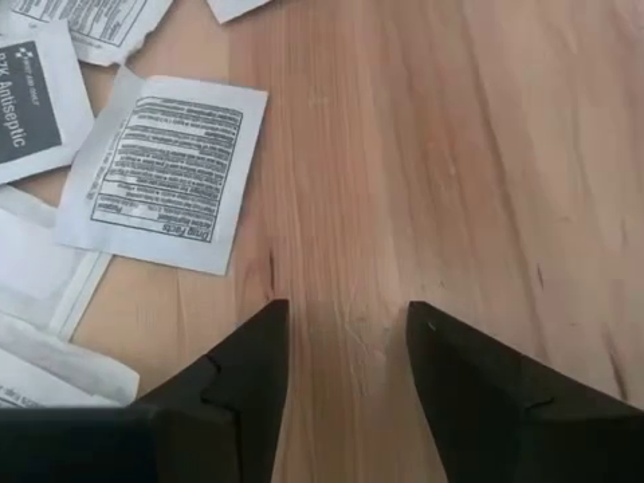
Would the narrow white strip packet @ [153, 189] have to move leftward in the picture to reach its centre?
no
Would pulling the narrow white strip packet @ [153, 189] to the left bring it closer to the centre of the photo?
no
